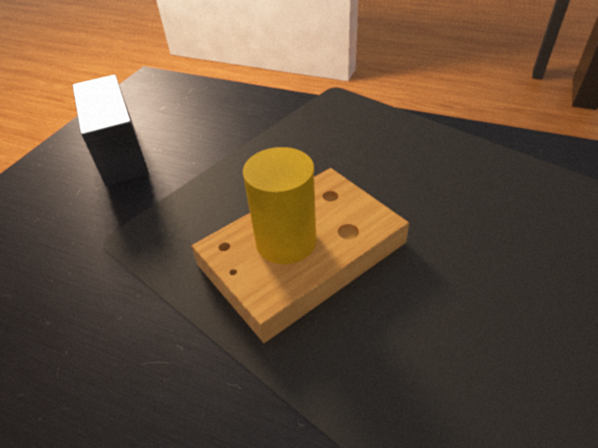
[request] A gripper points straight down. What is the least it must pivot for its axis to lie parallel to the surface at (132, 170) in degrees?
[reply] 0
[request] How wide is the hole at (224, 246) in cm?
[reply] 0.8
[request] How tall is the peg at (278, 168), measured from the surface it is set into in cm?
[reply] 5.8
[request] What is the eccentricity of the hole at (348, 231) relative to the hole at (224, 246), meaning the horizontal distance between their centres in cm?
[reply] 7.9
